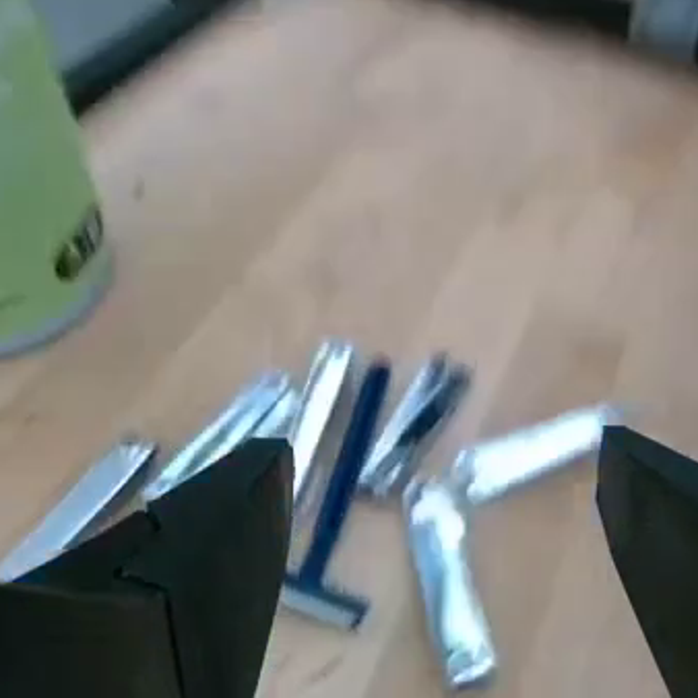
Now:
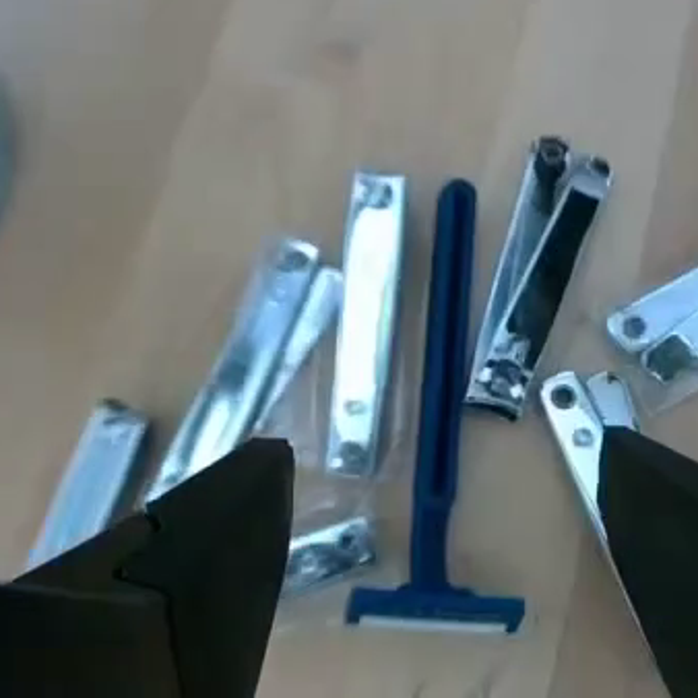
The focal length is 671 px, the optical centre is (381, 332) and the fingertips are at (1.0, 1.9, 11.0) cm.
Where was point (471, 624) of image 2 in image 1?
[335, 609]
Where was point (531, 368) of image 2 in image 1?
[401, 471]
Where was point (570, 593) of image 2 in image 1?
[397, 613]
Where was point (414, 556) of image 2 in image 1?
[306, 563]
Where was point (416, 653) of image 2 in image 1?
[291, 629]
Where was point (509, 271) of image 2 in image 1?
[402, 414]
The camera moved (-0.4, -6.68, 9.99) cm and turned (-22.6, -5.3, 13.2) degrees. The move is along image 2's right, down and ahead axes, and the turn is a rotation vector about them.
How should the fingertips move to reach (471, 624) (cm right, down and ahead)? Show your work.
Match in image 1: (335, 609)
Lens distortion: small
Corrected for the turn = (335, 609) rotated by (22.6, 5.3, -13.2) degrees = (429, 328)
Shift in y = 328 - 624 = -296 px
Pixels from centre = 328 - 332 = -4 px
Depth = (focal length × move down - pixels from centre × move ahead) / shift = (671 × (-6.68) - (-4) × 9.99) / (-296) = (-4482.28 - (-39.96)) / (-296) = -4442.32 / (-296) = 15.0 cm
Right of the camera = (x - centre x) × depth / focal length = (471 - 381) × 15.0 / 671 = 2.0 cm
Down from the camera = (y - centre y) × depth / focal length = (624 - 332) × 15.0 / 671 = 6.5 cm
Offset = (right, down, depth) - fingertips = (2.0, 6.5, 15.0) - (1.0, 1.9, 11.0) = (1.0, 4.6, 4.0) cm
If I closed now, would that point be between the fingertips? no
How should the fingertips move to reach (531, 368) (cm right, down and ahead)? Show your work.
Match in image 1: (401, 471)
Lens distortion: small
Corrected for the turn = (401, 471) rotated by (22.6, 5.3, -13.2) degrees = (464, 189)
Shift in y = 189 - 368 = -179 px
Pixels from centre = 189 - 332 = -143 px
Depth = (focal length × move down - pixels from centre × move ahead) / shift = (671 × (-6.68) - (-143) × 9.99) / (-179) = (-4482.28 - (-1428.57)) / (-179) = -3053.71 / (-179) = 17.1 cm
Right of the camera = (x - centre x) × depth / focal length = (531 - 381) × 17.1 / 671 = 3.8 cm
Down from the camera = (y - centre y) × depth / focal length = (368 - 332) × 17.1 / 671 = 0.9 cm
Offset = (right, down, depth) - fingertips = (3.8, 0.9, 17.1) - (1.0, 1.9, 11.0) = (2.8, -1.0, 6.1) cm
If I closed now, would that point be between the fingertips? no
